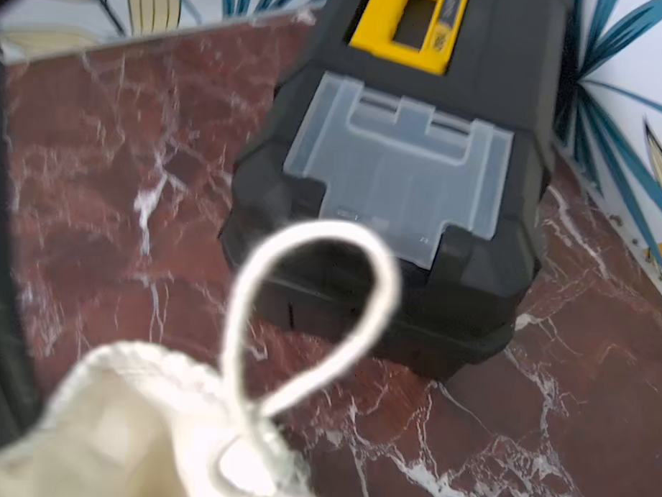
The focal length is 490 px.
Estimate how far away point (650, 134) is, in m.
0.496
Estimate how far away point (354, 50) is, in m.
0.338
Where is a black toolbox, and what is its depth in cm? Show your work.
Location: (418, 151)
Endpoints: (303, 50), (547, 182)
Size in pixels = sqrt((547 - 303)^2 + (182 - 50)^2) = 277 px
Actual size: about 18.5 cm
Depth = focal length * actual size / size in pixels = 490 * 18.5 / 277 = 32.7 cm
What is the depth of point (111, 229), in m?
0.459
